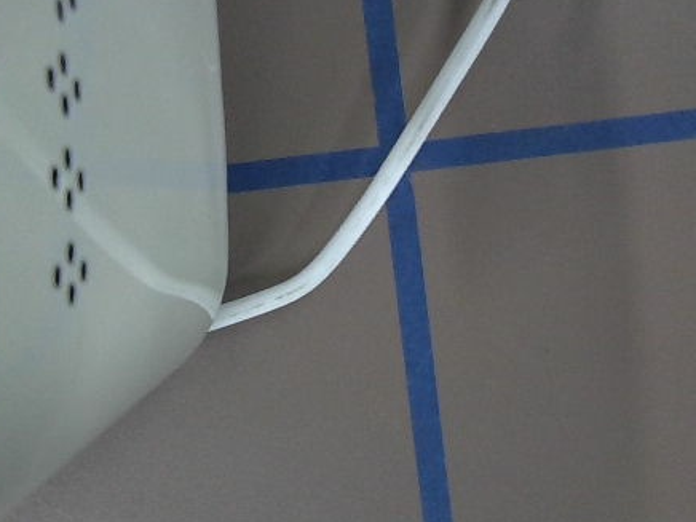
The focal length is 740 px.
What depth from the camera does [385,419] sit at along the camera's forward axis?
25.8cm

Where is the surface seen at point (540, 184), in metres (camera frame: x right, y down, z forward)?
(0.066, -0.026, 0.251)

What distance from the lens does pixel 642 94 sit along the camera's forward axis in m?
0.25

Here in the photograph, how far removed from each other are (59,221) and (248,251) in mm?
150

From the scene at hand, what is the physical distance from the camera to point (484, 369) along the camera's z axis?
256 millimetres

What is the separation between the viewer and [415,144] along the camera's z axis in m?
0.24

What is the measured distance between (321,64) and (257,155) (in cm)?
3.8

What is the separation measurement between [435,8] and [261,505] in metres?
0.18

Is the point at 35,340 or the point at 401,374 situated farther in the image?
the point at 401,374

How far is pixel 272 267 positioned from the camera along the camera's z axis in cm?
25.5

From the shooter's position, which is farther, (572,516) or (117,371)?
(572,516)

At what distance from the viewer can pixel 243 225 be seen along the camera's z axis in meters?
0.25

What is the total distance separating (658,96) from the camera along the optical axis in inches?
9.80

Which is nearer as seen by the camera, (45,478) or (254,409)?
(45,478)

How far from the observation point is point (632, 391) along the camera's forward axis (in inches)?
10.07

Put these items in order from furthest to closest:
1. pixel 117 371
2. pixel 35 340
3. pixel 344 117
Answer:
pixel 344 117 > pixel 117 371 > pixel 35 340

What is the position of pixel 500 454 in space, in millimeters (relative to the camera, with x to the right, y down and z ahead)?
(53, 67, 258)

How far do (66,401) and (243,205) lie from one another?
5.75 inches

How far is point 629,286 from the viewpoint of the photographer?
0.25 meters

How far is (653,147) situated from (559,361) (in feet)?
0.26

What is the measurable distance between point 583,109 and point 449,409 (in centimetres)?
11.3

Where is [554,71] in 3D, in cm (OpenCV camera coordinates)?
(7.1, -6.5, 24.9)

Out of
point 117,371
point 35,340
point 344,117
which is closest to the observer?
point 35,340
